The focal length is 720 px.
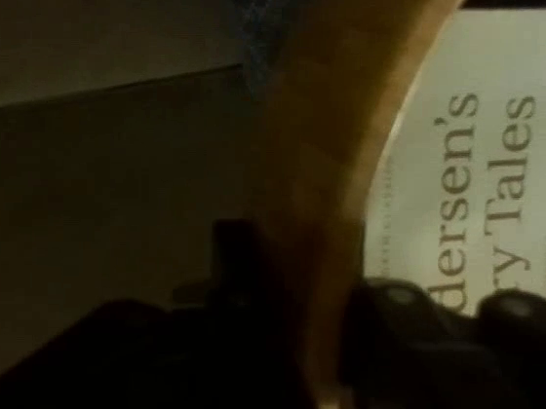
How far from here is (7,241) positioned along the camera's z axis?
643 mm

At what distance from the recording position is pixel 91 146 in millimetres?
626

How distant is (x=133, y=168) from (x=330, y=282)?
549 millimetres

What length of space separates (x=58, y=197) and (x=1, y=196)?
0.052 m

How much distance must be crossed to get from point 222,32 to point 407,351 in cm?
53.8

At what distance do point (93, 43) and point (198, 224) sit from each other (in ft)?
0.788

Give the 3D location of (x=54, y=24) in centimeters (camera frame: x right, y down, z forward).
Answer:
(-17.0, -14.1, 53.4)

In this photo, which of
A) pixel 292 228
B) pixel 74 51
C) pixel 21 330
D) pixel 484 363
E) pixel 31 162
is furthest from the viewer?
pixel 21 330

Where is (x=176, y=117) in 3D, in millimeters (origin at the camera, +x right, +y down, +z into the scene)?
(-89, -80, 651)

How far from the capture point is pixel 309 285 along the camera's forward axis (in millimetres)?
133

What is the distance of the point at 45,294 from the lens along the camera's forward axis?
2.279 feet

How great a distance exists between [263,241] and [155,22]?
46.9 centimetres

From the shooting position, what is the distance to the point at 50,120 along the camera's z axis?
23.26 inches

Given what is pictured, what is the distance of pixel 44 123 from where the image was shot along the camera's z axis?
591 millimetres

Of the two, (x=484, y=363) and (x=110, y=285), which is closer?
(x=484, y=363)

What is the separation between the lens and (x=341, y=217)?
5.02 inches

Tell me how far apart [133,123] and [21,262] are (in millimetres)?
176

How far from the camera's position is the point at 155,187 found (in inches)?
26.92

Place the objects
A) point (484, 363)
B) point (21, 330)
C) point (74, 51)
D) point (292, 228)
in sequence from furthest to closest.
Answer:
point (21, 330)
point (74, 51)
point (292, 228)
point (484, 363)

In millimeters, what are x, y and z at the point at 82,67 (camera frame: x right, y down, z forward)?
(-158, -114, 574)

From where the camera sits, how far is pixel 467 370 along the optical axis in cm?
10.4

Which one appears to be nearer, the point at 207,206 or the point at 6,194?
the point at 6,194

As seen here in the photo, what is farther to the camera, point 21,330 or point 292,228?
point 21,330
